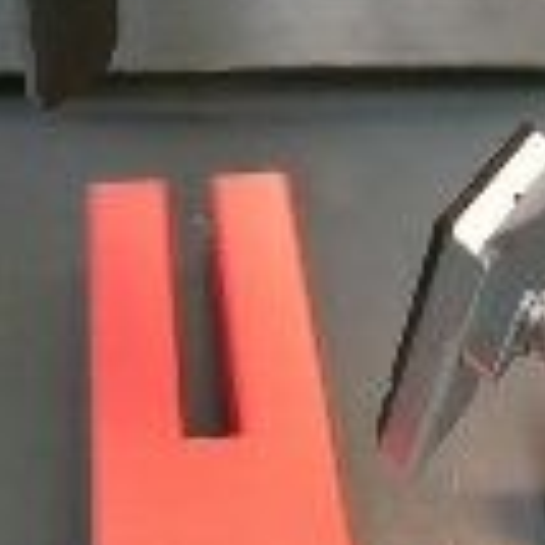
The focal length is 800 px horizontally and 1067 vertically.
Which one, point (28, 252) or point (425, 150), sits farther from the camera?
point (425, 150)

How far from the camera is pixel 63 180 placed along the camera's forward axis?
0.932 ft

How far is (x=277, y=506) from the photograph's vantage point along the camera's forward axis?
0.646ft

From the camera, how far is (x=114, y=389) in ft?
0.688

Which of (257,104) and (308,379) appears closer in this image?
(308,379)

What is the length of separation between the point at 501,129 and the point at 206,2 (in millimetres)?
118

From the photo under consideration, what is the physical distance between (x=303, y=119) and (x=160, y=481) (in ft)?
0.488

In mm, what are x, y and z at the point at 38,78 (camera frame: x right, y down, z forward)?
(-47, -29, 160)

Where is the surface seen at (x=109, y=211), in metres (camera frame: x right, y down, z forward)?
(-0.050, -0.014, 0.244)

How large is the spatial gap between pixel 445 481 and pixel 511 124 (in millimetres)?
130

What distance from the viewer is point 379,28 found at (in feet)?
1.041

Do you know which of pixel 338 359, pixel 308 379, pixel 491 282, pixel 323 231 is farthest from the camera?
pixel 323 231

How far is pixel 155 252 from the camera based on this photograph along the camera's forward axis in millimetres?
237

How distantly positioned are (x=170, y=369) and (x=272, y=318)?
3.2 cm

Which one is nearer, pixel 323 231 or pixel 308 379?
pixel 308 379

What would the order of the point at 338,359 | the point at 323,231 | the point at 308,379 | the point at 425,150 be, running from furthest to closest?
the point at 425,150, the point at 323,231, the point at 338,359, the point at 308,379

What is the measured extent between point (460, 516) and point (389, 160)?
4.46 inches

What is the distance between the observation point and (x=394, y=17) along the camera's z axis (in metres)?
0.318

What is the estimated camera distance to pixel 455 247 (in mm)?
112

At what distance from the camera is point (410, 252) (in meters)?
0.282

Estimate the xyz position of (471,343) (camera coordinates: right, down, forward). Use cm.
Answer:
(2.8, 0.8, 11.8)

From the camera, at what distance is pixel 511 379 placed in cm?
25.8

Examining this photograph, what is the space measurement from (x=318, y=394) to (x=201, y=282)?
2.57 inches
